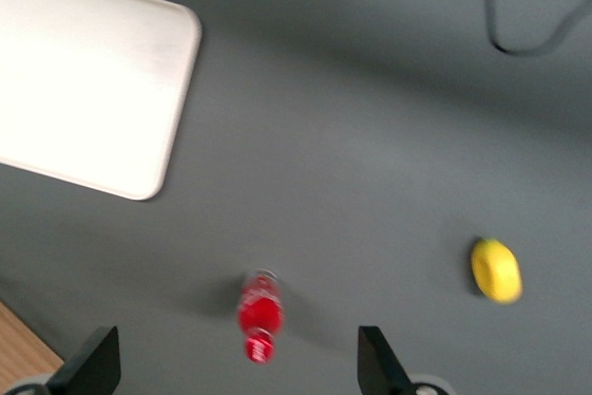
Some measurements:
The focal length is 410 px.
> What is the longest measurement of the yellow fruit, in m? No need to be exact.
0.09 m
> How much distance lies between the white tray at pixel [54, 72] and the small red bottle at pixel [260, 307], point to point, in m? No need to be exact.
0.42 m
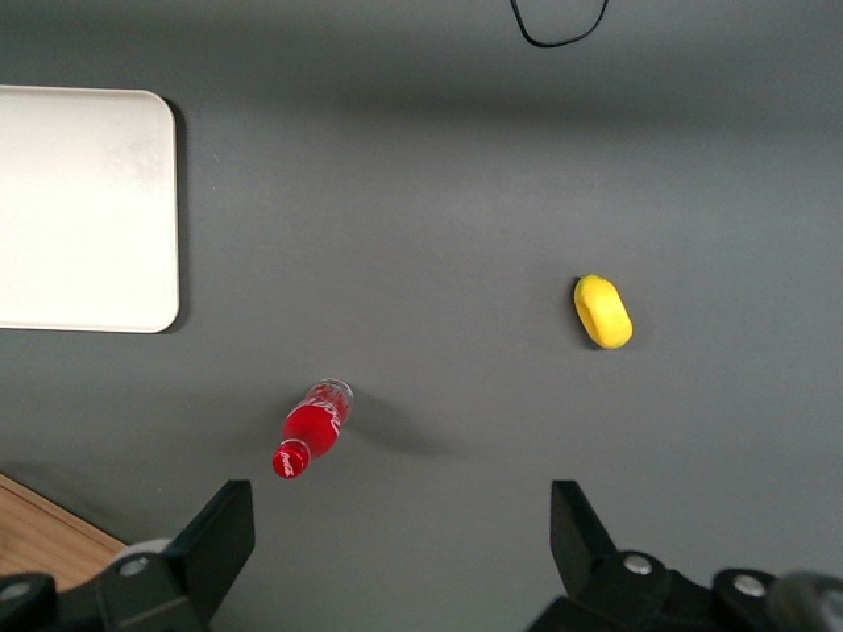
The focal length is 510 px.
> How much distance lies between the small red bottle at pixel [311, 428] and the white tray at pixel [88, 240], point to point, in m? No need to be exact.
0.36 m
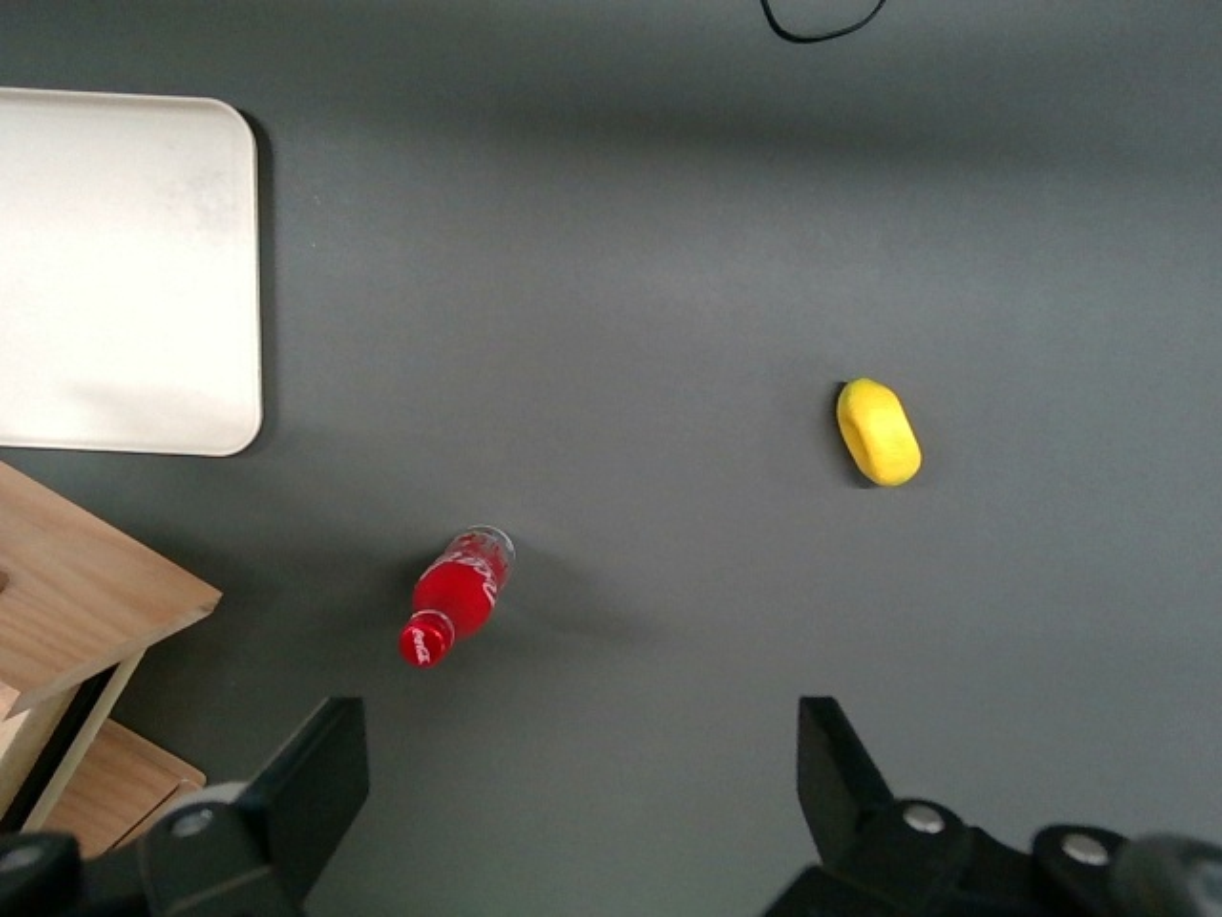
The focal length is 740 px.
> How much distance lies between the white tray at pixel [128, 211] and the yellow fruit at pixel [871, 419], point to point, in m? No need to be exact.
0.59 m
